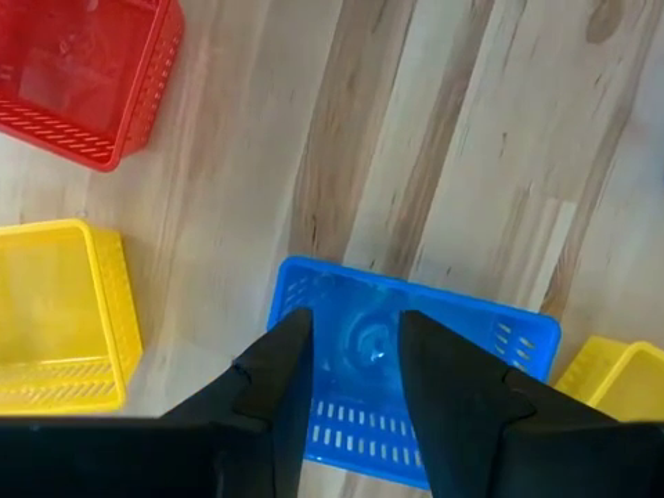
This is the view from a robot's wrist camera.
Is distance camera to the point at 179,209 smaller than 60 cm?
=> Yes.
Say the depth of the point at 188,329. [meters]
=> 0.312 m.
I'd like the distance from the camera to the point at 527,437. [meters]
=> 0.054 m.
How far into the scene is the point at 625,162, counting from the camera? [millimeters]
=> 281 mm.
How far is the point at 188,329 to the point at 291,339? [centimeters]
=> 24.8 cm.
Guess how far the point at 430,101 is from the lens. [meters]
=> 0.282 m.
